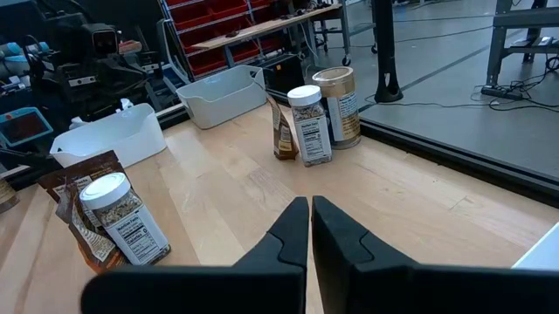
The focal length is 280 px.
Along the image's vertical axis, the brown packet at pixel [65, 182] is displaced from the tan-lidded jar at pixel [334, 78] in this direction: down.
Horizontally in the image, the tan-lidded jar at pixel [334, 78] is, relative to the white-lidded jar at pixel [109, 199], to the right.
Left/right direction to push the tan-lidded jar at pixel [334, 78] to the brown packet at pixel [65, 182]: left.
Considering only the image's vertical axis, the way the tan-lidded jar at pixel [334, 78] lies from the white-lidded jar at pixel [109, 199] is up.
